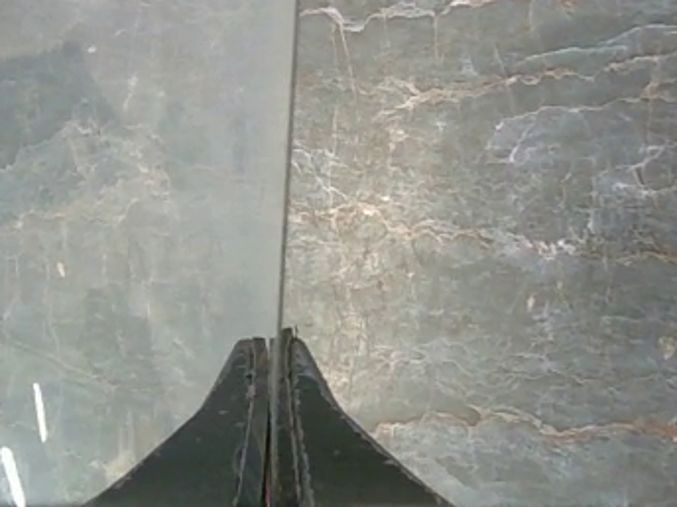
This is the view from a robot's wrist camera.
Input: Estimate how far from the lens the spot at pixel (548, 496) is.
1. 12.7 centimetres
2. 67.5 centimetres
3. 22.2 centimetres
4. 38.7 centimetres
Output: 3
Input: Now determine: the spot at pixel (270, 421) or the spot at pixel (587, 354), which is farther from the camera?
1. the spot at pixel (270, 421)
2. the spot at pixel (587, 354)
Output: 2
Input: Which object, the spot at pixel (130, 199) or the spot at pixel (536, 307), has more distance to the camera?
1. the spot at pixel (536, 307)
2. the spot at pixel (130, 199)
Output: 2
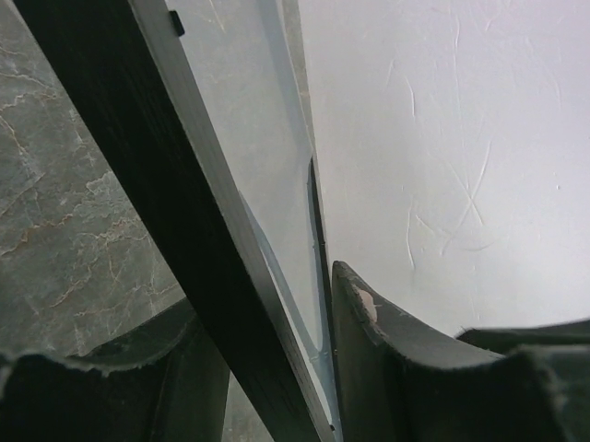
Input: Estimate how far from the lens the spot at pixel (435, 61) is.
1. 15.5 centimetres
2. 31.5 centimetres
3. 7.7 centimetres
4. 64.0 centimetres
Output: 4
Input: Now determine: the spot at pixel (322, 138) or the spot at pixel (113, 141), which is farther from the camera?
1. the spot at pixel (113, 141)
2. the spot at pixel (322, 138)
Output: 2
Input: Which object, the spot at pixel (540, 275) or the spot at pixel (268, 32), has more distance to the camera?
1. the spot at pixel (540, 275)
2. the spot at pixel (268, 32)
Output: 1
